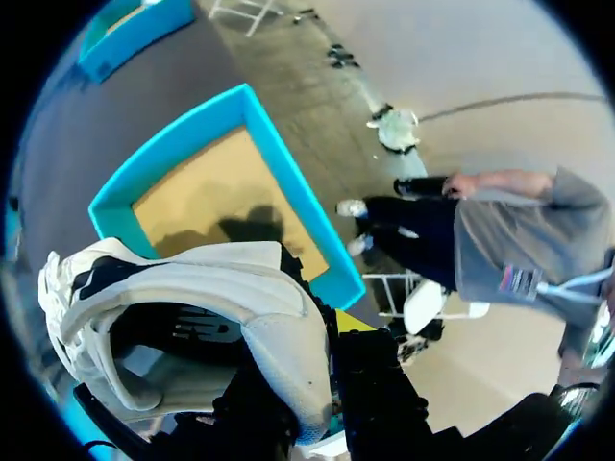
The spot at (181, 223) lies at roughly 0.319m from the camera.
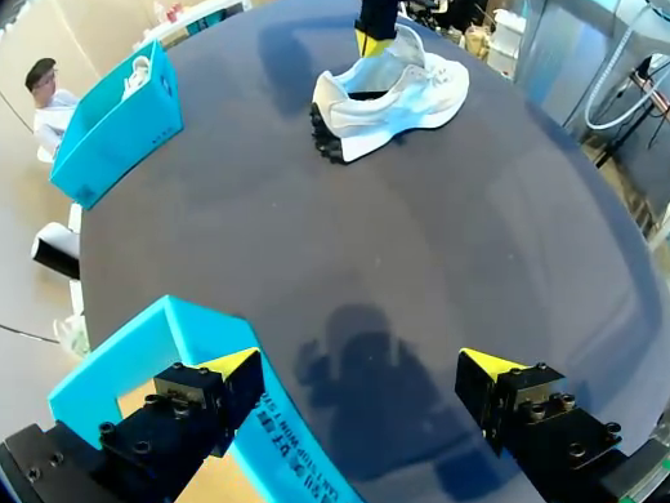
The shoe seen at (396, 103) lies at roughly 0.300m from the camera.
